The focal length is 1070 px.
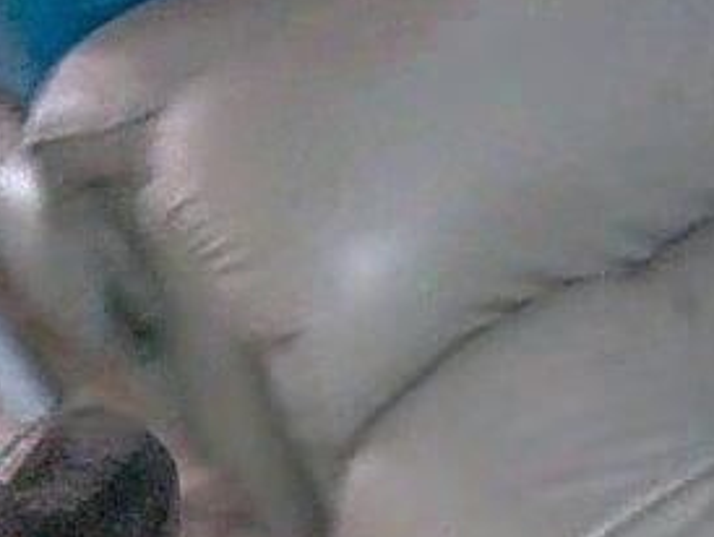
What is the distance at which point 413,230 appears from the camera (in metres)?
0.579

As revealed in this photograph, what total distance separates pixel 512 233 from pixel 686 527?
20.2cm

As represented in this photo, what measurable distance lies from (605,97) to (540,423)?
0.700ft

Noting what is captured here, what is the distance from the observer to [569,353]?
0.573m

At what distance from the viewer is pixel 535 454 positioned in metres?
0.522

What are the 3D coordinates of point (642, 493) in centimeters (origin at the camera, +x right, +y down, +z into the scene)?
(13.7, 10.7, 49.0)

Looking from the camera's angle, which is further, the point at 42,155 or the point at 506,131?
the point at 42,155

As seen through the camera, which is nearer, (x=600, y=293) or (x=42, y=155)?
(x=600, y=293)

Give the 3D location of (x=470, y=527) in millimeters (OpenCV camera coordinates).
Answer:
(57, 127, 511)

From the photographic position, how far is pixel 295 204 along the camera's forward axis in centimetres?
58.1

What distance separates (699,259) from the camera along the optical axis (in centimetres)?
65.1

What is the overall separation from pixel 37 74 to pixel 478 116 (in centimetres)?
51.2

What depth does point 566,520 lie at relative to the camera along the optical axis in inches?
19.22

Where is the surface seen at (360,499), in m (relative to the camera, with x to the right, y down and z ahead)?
(0.003, 0.126, 0.572)

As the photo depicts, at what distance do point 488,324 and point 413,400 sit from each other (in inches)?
2.55

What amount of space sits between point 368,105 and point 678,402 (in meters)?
0.239

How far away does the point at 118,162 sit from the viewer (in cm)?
79.3

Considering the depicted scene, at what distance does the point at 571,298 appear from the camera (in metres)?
0.616

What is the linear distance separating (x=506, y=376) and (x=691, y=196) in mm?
196

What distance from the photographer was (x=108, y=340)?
102.9 cm
